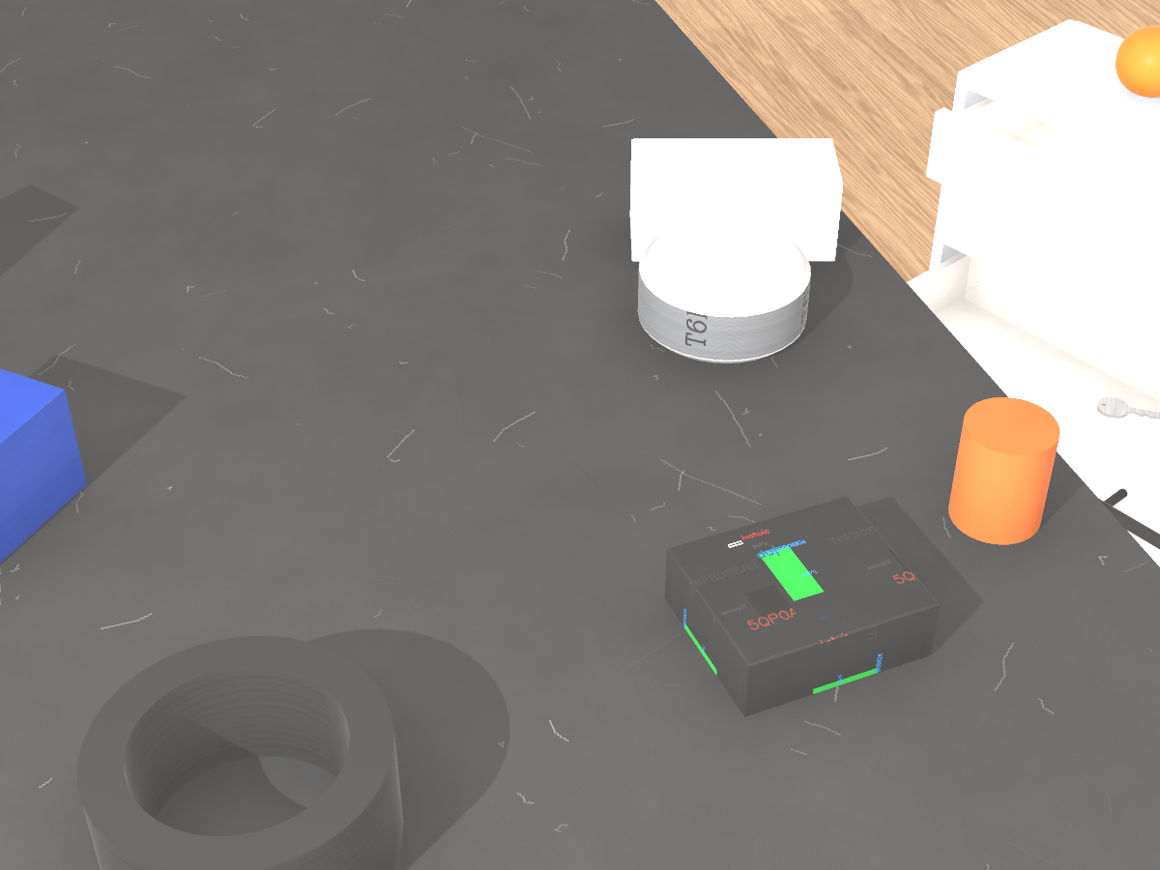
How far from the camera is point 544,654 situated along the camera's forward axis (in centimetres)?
68.9

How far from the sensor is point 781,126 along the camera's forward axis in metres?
2.398

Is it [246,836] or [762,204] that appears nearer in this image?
[246,836]

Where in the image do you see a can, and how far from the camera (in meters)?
(723, 291), 0.831 meters

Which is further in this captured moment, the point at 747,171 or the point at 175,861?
the point at 747,171

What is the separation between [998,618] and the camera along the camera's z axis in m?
0.705

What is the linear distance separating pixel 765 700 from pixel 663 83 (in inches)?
20.71

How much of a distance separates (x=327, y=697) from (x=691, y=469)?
0.764ft

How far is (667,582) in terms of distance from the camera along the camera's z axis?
0.705 meters

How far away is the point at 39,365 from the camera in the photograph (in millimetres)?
843

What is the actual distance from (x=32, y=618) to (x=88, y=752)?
5.36 inches

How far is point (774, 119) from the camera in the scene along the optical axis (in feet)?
7.920

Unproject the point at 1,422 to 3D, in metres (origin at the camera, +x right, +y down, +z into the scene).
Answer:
(-0.241, -0.005, 0.719)

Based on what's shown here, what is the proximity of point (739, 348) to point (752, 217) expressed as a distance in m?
0.096

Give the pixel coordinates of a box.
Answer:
(798, 604)

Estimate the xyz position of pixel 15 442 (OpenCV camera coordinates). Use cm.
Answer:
(-23.5, 0.3, 71.8)

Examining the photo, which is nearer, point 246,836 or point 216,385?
point 246,836

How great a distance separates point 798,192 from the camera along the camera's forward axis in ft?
2.916

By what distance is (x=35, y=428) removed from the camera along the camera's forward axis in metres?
0.727
